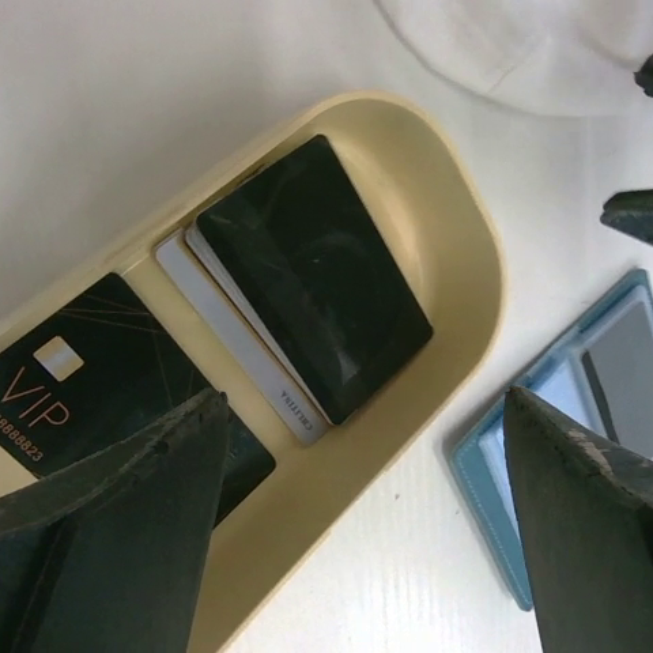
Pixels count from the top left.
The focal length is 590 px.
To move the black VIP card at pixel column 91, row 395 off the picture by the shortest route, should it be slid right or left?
left
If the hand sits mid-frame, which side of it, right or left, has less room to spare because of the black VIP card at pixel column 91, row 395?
left
